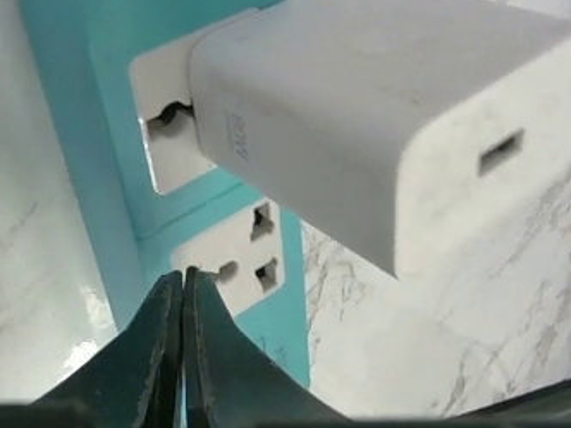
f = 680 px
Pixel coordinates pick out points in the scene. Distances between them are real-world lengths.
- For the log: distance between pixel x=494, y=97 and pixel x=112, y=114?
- 6.9 cm.
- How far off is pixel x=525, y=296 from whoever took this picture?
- 41.4 cm.
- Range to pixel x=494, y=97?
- 11.2 cm.
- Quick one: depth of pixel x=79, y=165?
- 15.4 cm.
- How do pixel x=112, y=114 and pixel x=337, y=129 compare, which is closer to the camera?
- Pixel x=337, y=129.
